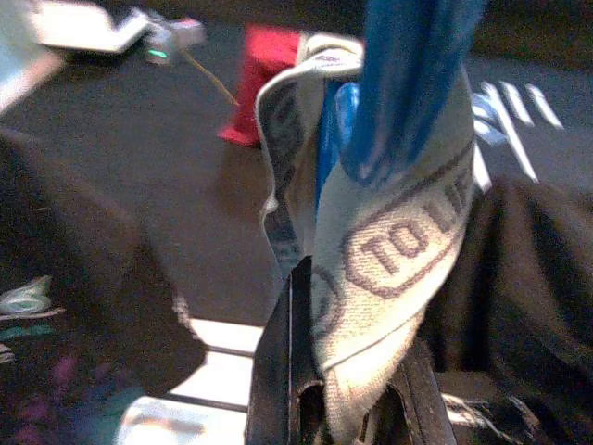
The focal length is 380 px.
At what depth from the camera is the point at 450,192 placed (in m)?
0.061

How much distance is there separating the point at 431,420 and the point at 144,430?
938mm

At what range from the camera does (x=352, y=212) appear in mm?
60

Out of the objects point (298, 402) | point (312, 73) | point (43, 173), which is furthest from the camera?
point (43, 173)

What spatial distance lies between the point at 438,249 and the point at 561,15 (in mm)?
52

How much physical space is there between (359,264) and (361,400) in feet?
0.073

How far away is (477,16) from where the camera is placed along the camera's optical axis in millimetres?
55

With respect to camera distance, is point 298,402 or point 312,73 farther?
point 312,73

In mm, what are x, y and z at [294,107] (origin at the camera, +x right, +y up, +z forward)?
(0, 27, 94)

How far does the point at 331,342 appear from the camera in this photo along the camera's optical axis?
0.063 meters

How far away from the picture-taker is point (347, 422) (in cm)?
6.1

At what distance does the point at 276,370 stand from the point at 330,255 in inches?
0.92

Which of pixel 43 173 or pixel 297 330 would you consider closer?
pixel 297 330

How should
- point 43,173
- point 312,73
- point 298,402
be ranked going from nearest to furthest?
point 298,402, point 312,73, point 43,173

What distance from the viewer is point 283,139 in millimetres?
101

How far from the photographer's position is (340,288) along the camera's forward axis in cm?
6.2

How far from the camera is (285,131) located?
0.325ft

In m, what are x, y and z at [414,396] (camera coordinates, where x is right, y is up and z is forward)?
(0.020, -0.030, 0.063)

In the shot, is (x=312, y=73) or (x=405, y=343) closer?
(x=405, y=343)

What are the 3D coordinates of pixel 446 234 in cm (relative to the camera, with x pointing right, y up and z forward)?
(2.5, -0.3, 6.2)

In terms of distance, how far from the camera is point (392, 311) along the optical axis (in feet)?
0.204

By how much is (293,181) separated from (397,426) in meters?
0.069
